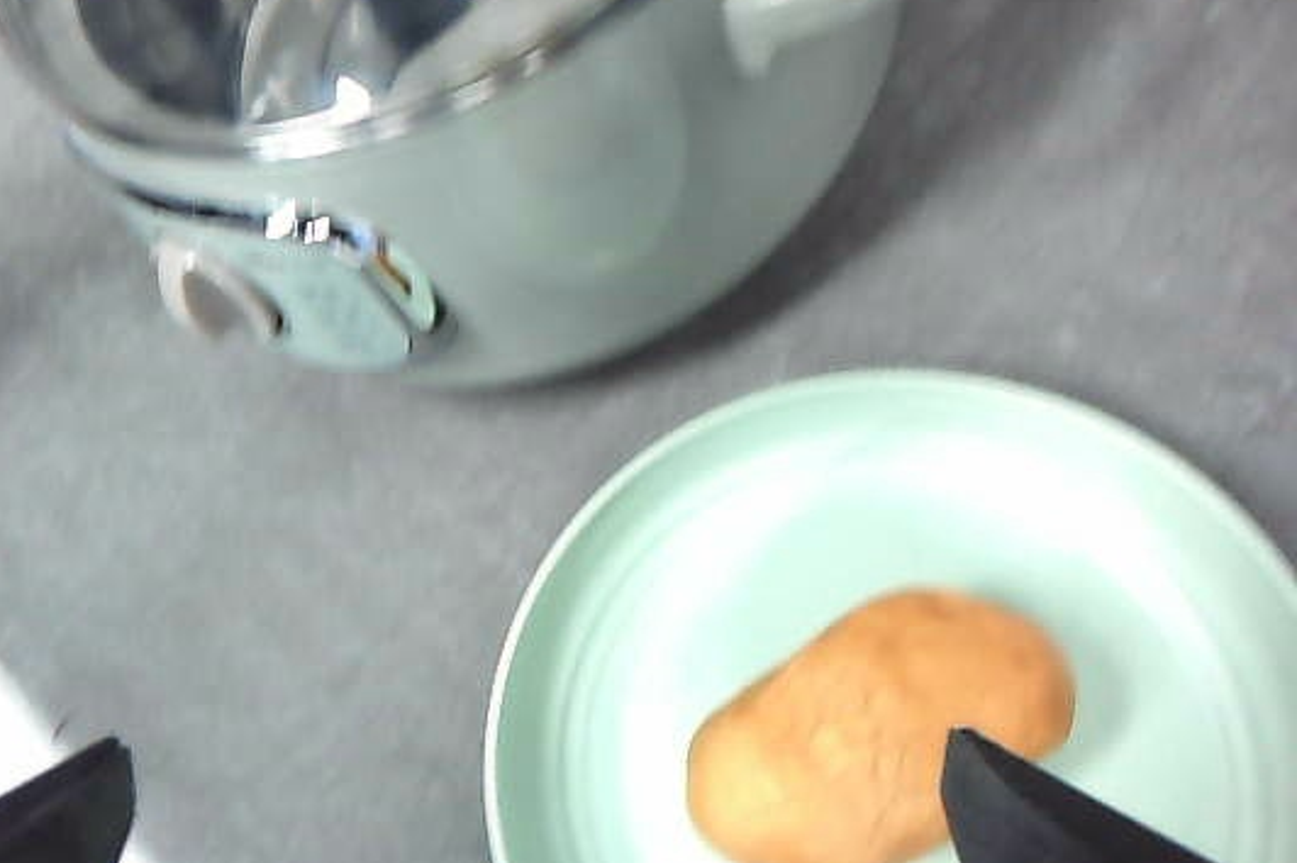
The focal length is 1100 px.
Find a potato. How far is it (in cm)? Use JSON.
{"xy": [813, 776], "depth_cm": 23.9}
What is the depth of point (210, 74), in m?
0.368
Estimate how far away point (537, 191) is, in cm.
26.1
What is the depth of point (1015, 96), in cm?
34.3
